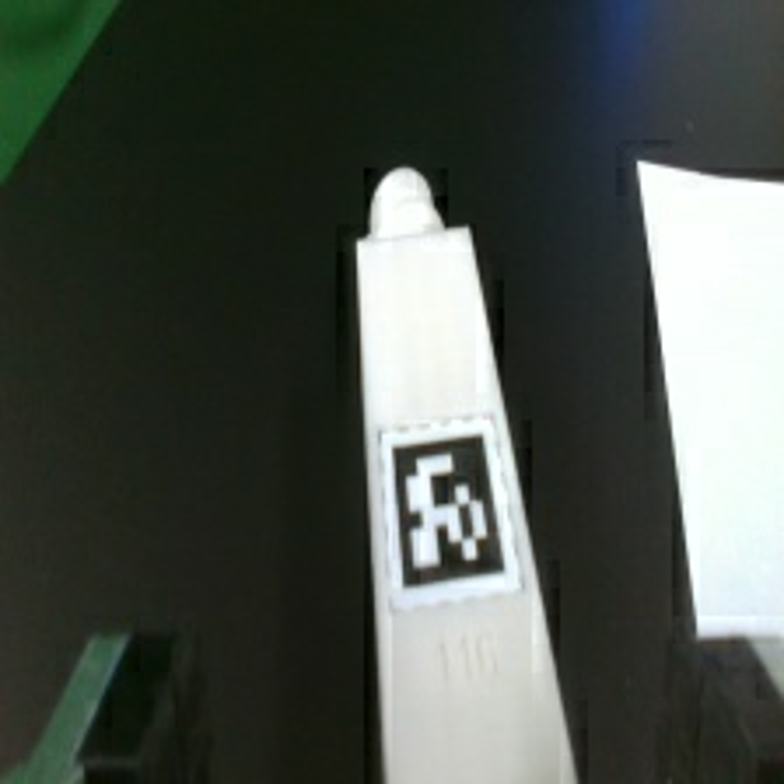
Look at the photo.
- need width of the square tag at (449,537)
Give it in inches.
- 0.9 inches
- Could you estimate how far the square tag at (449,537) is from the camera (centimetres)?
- 10.4 centimetres
